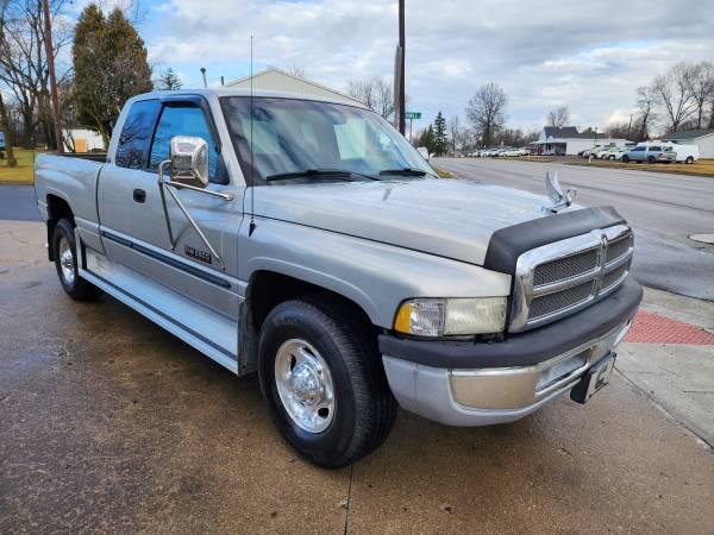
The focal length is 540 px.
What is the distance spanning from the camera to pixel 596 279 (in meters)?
2.66

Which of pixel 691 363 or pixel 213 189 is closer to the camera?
pixel 213 189

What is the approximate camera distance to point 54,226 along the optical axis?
18.5 ft

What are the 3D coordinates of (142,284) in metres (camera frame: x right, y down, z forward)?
(-1.64, 0.13, 4.16)

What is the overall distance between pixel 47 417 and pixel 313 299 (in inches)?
73.0

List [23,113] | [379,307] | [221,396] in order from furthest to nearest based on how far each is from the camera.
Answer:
[23,113]
[221,396]
[379,307]

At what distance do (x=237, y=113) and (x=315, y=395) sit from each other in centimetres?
174

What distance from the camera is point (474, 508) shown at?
2531mm

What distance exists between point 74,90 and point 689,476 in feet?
109

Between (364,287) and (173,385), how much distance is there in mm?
2008

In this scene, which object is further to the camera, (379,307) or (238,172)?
(238,172)

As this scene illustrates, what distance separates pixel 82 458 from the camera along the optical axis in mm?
2809

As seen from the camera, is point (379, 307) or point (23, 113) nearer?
point (379, 307)

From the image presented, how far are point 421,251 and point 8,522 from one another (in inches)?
83.2

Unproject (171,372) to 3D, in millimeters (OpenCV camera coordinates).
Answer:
(-1314, 748, 3863)

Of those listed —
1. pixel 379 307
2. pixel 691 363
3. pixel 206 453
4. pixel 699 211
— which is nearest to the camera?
pixel 379 307

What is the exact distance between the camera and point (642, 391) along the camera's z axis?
3754mm

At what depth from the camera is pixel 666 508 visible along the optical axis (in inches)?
101

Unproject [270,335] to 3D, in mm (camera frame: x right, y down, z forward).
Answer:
(-442, 350, 2785)

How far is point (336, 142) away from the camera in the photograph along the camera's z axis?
3.54m

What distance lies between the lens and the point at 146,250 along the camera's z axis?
3.87 metres

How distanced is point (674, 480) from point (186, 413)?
2715mm

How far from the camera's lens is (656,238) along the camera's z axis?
384 inches
